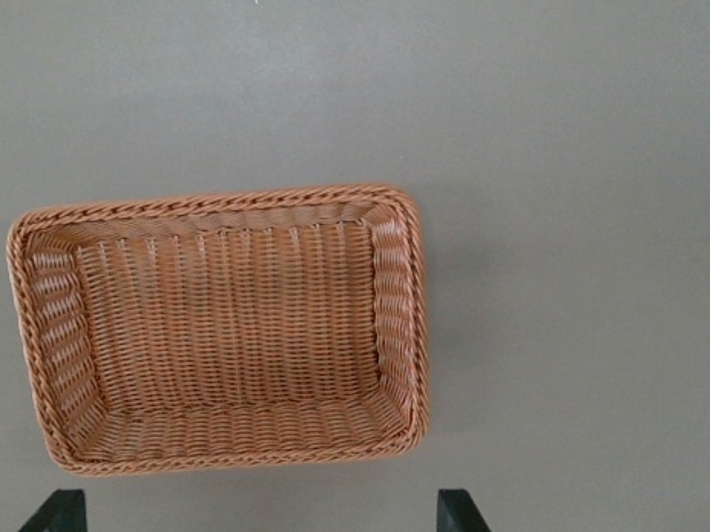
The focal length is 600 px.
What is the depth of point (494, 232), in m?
0.549
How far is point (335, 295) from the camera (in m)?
0.556
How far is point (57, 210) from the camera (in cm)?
48.2
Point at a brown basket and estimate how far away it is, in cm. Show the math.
Position in the image: (218, 203)
Opposite edges: (23, 345), (425, 316)
Size in pixels = sqrt((425 - 23)**2 + (345 - 316)**2) = 403 px
True size ~ 34.2 cm
Depth = focal length * true size / size in pixels = 600 * 34.2 / 403 = 50.9 cm
